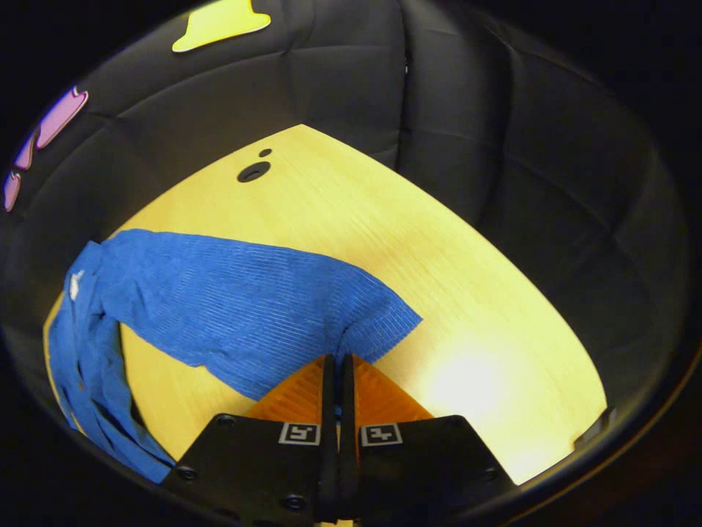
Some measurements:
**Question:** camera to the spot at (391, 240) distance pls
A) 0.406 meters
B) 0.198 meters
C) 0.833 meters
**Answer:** B

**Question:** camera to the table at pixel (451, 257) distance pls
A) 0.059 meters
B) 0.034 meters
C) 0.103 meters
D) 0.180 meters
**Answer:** D

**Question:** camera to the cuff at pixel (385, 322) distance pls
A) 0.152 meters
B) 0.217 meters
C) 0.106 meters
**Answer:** A

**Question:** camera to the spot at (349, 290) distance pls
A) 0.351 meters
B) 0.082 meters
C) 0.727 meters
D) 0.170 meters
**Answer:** D

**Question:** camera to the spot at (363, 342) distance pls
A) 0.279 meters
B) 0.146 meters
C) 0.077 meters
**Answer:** B

